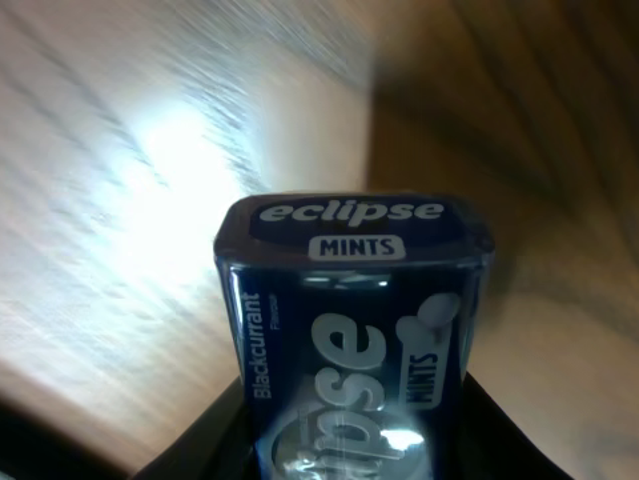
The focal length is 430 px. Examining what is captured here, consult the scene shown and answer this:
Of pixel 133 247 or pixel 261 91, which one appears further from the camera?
pixel 133 247

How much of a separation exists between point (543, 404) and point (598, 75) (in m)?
0.114

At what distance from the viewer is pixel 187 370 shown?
0.526 feet

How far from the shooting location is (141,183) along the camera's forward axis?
128 millimetres

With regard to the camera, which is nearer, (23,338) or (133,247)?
(133,247)

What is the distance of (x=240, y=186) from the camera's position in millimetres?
125

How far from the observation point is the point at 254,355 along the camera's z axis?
66 mm

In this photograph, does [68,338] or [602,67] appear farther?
[68,338]

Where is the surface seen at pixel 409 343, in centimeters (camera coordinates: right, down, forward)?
(1.3, 1.5, 6.2)

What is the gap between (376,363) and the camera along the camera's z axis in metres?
0.064

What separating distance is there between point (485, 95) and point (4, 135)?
0.131 metres

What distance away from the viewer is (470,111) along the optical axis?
10.8cm

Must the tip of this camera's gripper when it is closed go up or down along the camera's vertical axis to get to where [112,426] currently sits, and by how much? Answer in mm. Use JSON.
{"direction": "down", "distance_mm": 41}

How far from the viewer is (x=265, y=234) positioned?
66mm

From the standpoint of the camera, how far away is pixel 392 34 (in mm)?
102

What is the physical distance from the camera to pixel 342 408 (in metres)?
0.068

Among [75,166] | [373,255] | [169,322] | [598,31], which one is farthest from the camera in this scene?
[169,322]

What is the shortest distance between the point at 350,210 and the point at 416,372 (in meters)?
0.027

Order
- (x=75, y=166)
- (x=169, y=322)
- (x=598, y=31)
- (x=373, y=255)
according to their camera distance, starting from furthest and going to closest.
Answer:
1. (x=169, y=322)
2. (x=75, y=166)
3. (x=598, y=31)
4. (x=373, y=255)

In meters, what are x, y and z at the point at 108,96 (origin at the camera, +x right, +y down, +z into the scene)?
(-0.055, -0.038, 0.117)

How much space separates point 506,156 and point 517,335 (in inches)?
2.44

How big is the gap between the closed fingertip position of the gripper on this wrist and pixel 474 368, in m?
0.072

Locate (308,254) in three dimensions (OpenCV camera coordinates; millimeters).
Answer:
(-1, 2, 61)

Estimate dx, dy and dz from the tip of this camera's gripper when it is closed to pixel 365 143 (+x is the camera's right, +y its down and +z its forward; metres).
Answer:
(0.007, -0.060, 0.020)

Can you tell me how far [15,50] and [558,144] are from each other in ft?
0.466

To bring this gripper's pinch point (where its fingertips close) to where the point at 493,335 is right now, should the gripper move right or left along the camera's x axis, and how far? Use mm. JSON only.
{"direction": "right", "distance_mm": 52}
